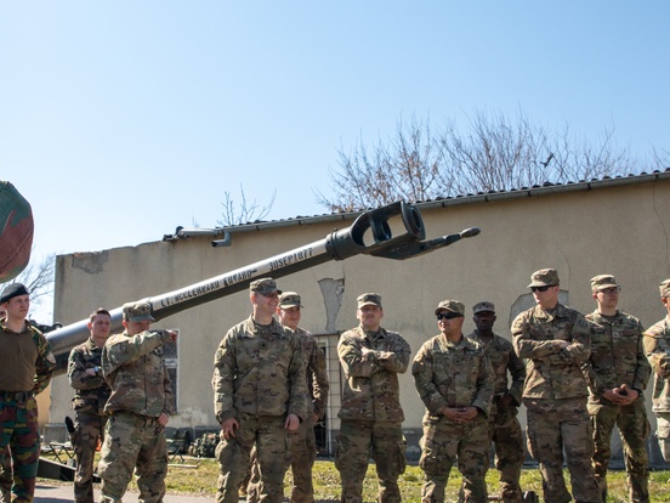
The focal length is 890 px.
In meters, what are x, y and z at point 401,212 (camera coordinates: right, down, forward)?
(0.54, -0.33, 7.33)

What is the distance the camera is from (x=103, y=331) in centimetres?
955

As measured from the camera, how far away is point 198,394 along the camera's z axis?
18.2m

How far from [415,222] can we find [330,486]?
6268 millimetres

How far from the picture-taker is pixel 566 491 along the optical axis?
827 centimetres

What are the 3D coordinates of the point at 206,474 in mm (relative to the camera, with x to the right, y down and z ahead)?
(-2070, 3588, 14577)

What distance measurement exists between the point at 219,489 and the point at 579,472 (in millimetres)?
3143

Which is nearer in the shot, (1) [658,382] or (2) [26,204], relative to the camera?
(2) [26,204]

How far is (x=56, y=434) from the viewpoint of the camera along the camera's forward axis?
20.0m

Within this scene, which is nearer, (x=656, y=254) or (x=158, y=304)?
(x=158, y=304)

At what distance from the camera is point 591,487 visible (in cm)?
781

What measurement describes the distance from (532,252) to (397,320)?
2.74m

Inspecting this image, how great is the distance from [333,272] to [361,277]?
663 mm

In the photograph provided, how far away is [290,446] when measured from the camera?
819 centimetres

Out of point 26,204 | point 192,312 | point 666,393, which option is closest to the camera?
point 26,204

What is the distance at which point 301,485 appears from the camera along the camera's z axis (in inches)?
335

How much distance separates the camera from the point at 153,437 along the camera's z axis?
7.79 m

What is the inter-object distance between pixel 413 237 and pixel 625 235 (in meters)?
8.53

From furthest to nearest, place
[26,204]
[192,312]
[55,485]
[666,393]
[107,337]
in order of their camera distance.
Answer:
[192,312] → [55,485] → [107,337] → [666,393] → [26,204]

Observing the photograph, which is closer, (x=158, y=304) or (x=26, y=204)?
(x=26, y=204)

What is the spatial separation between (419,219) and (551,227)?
834 centimetres

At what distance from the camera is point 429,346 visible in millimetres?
9086

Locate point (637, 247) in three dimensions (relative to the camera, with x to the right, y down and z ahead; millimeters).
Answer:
(4948, -76, 14626)
